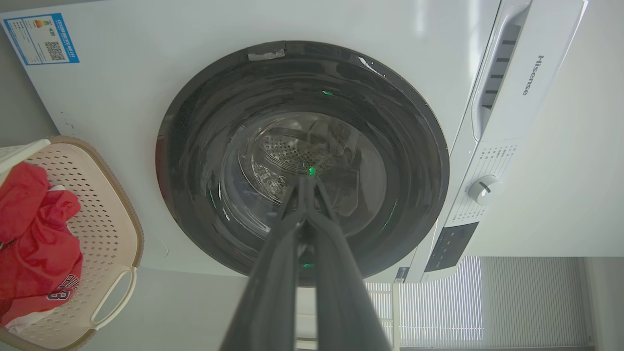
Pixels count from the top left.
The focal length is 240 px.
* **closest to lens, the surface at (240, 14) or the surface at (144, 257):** The surface at (240, 14)
